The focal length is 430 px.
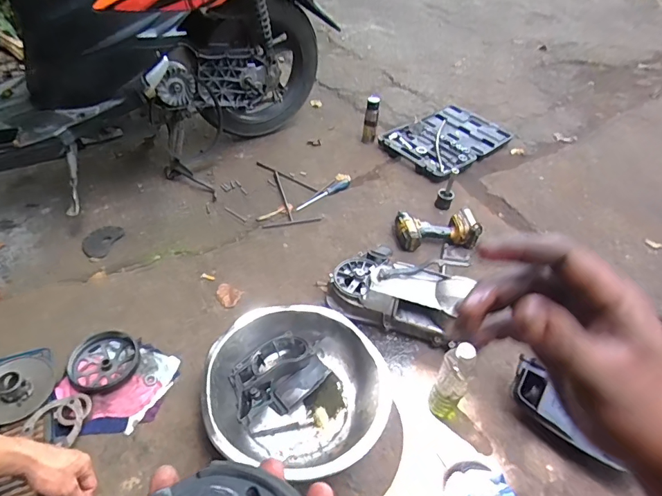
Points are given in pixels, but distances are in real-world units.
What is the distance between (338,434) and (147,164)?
119.2 cm

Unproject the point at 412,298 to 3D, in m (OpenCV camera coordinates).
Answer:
(0.197, 0.123, 1.044)

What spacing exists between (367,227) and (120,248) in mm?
744

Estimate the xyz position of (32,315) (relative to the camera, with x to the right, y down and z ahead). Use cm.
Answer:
(-72.2, 16.3, 104.4)

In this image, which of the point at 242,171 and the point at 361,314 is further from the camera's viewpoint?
the point at 242,171

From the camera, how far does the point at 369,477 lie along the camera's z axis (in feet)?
2.70

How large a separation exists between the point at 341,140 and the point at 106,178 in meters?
0.91

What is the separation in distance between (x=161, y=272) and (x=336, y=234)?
528 millimetres

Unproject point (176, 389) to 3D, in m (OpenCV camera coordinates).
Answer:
(-0.327, 0.301, 0.917)

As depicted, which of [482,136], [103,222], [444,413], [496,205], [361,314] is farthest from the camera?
[482,136]

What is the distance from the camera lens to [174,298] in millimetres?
1099

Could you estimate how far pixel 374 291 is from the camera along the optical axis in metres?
1.05

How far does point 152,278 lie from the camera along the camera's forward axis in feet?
3.73

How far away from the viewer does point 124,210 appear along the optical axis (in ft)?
4.50

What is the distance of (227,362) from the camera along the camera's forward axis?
943 mm

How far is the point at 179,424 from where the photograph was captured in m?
0.87

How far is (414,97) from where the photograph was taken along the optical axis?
2238 millimetres

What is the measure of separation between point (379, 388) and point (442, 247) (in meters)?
0.60

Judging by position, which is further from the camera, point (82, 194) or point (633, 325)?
point (82, 194)

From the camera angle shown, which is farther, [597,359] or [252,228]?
[252,228]

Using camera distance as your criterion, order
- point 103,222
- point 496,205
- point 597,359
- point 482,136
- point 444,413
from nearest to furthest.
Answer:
1. point 597,359
2. point 444,413
3. point 103,222
4. point 496,205
5. point 482,136

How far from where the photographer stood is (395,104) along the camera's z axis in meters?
2.13

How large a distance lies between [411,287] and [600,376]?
33.83 inches
